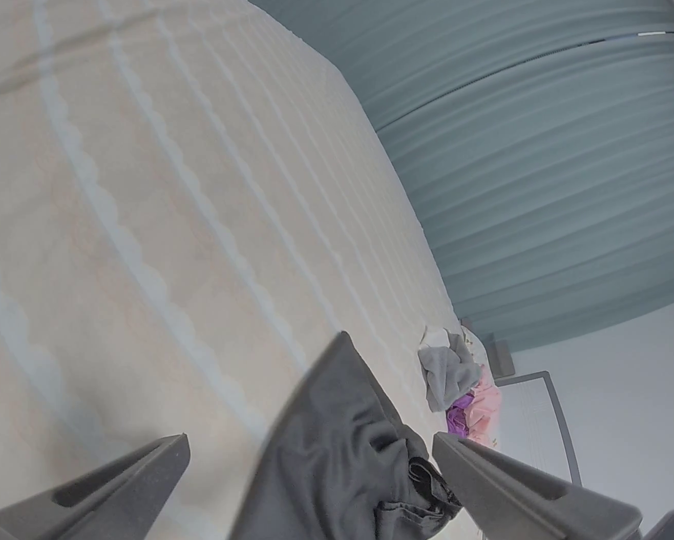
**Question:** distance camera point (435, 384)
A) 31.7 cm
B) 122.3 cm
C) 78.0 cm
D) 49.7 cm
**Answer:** D

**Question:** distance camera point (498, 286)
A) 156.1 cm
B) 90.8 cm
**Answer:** A

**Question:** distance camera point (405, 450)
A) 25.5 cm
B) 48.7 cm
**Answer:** A

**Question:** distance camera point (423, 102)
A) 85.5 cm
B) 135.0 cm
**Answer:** B

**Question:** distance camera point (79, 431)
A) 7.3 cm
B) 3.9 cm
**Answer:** A

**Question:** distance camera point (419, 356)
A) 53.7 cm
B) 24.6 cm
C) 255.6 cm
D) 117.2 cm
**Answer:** A

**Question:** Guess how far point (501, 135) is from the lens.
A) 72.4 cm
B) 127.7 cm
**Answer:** B

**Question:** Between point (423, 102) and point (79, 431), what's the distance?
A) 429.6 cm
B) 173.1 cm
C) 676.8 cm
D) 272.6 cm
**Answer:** B

